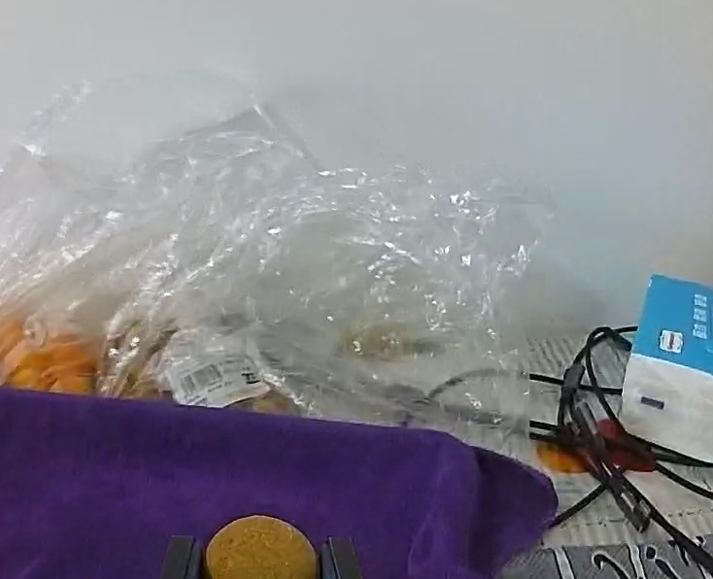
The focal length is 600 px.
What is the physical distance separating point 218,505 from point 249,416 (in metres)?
0.048

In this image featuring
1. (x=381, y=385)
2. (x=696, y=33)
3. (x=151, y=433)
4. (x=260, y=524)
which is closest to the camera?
(x=260, y=524)

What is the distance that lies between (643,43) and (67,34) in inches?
16.03

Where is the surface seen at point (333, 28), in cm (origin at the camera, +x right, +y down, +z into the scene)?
(-0.9, -17.6, 37.5)

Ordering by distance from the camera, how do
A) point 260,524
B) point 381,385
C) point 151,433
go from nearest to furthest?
point 260,524, point 151,433, point 381,385

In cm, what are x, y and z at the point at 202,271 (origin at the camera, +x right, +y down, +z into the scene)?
(-9.6, -1.3, 36.9)

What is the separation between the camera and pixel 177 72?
1.232 feet

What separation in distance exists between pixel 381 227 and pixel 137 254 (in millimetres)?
165

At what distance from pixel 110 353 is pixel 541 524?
0.900 feet

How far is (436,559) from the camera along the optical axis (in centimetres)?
21.9

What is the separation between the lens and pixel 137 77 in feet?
1.227

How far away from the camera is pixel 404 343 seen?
37.7 cm

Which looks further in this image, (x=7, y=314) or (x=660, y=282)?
(x=660, y=282)

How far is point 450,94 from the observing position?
1.305 feet

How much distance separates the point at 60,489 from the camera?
0.921 ft

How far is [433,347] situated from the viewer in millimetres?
375

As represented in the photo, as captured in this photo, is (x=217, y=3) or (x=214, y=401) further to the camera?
(x=217, y=3)

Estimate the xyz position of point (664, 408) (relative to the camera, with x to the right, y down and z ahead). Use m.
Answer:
(0.188, 0.062, 0.322)

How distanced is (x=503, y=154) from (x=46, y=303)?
0.336m

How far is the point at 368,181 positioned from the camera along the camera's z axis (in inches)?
13.56

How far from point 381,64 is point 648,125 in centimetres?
20.7

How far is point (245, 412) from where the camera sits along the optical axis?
0.295 metres

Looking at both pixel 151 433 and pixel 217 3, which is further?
pixel 217 3
